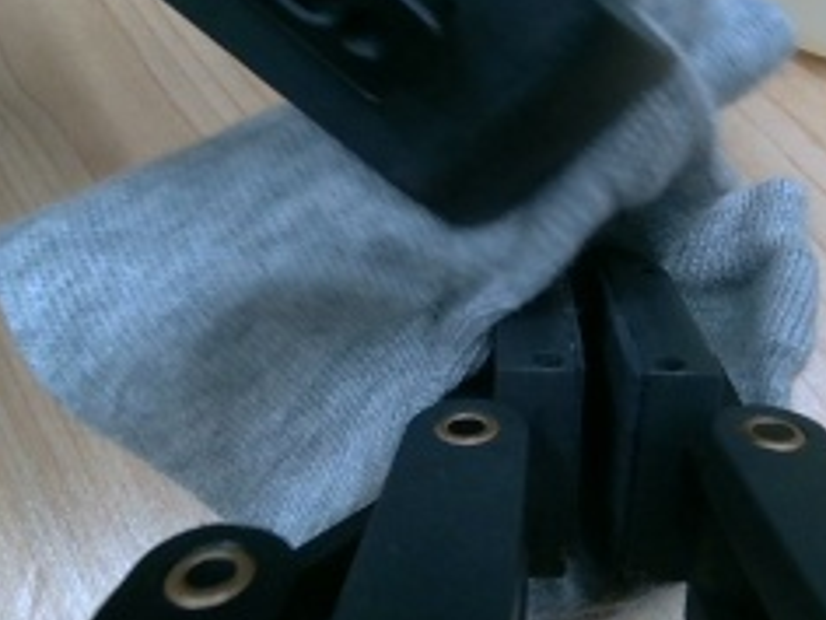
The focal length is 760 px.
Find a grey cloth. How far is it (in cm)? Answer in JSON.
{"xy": [295, 341], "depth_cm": 8.1}
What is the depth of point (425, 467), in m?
0.062
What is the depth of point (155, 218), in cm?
7.3
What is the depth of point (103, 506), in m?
0.108
